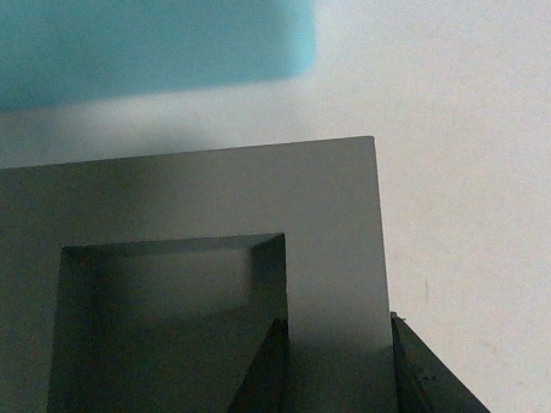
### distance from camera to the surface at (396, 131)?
22.1cm.

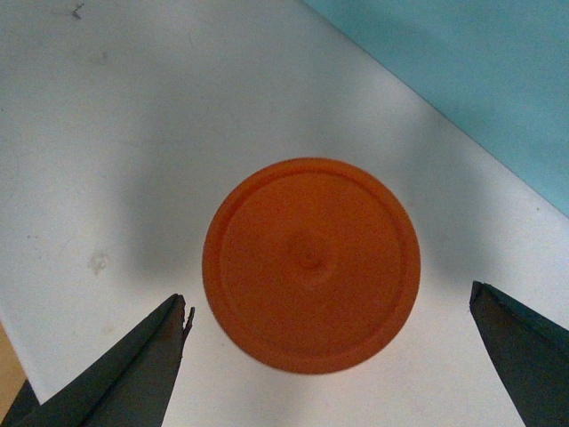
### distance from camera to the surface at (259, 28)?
18.9cm.

